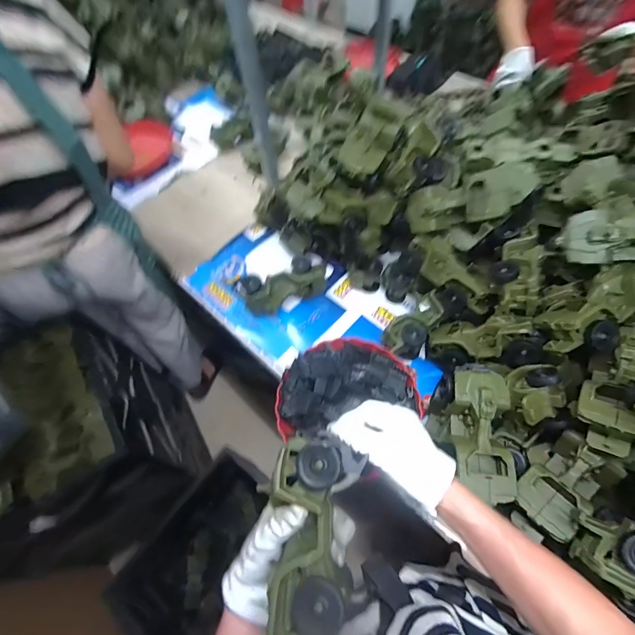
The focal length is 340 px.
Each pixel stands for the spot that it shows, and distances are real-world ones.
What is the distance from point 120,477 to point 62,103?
718 millimetres

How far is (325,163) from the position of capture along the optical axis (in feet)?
2.266

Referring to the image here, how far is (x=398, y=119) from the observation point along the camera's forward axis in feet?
2.093

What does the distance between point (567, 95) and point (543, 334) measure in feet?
2.607

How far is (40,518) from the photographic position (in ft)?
2.181

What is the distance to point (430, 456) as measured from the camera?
345mm

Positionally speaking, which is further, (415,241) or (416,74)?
(416,74)

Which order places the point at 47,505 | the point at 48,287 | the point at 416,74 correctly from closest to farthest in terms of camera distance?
the point at 47,505 < the point at 48,287 < the point at 416,74

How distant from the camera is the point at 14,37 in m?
0.462

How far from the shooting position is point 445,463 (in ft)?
1.122

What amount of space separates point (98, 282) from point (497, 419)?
0.852 metres

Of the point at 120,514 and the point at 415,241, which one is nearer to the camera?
the point at 415,241

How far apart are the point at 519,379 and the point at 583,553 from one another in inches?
8.46

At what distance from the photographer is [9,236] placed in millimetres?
601

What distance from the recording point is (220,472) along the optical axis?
1.016 meters

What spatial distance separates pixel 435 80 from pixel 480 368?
1.007 meters

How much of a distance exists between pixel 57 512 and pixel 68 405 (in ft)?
0.694

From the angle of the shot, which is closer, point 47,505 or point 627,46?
point 47,505

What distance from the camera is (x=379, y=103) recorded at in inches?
25.09

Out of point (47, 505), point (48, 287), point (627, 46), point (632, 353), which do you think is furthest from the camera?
point (627, 46)

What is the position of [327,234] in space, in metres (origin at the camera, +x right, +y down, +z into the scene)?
(0.021, -0.181, 0.748)

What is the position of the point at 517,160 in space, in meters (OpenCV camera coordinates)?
(0.372, -0.293, 0.635)

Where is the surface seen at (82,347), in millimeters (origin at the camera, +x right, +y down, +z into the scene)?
(-556, 71, 807)
